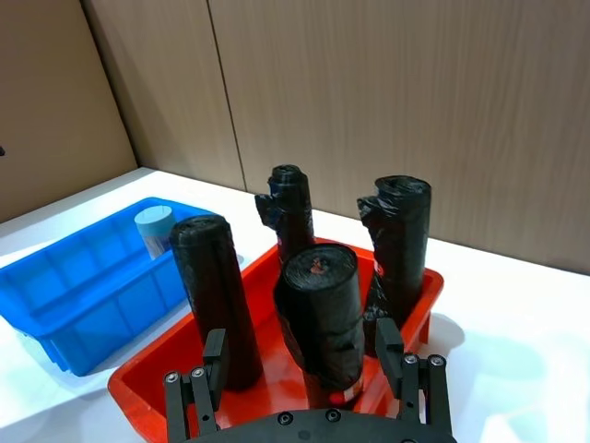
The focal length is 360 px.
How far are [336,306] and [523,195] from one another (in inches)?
13.06

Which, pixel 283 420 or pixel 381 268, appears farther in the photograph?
pixel 381 268

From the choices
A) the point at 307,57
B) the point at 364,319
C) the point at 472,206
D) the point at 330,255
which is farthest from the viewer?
the point at 307,57

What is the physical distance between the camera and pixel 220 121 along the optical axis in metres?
0.683

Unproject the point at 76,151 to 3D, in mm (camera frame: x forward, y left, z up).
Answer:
(826, 498, 161)

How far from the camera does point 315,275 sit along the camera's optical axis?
0.200 m

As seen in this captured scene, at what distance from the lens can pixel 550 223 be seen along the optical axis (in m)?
0.405

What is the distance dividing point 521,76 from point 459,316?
0.251 meters

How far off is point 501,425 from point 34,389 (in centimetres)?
43.2

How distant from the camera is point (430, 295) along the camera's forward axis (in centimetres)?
30.7

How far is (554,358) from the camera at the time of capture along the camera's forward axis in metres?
0.320

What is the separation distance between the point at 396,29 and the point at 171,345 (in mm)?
408

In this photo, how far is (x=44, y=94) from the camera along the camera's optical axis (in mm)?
751

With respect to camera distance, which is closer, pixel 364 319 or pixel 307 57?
pixel 364 319

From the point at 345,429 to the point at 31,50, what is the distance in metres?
0.909

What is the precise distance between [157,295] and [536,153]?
0.446m

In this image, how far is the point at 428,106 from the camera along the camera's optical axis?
1.414 ft

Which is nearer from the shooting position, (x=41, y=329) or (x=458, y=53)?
(x=41, y=329)

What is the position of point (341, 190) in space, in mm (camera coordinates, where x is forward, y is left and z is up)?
(577, -76, 50)

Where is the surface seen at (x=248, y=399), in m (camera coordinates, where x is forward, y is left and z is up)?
(0.320, 0.040, -0.157)

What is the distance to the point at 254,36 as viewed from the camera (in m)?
0.546

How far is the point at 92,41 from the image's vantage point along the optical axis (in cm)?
80.0

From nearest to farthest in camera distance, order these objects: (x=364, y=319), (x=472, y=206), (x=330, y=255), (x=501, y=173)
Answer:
(x=330, y=255) → (x=364, y=319) → (x=501, y=173) → (x=472, y=206)
